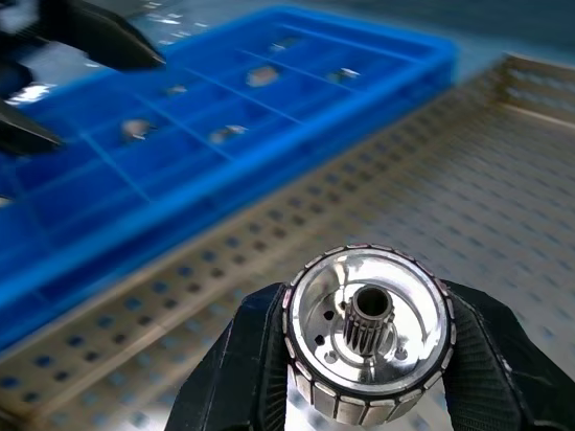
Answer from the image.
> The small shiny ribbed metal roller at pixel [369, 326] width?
3.3 centimeters.
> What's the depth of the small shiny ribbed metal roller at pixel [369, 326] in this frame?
7.7 centimeters.
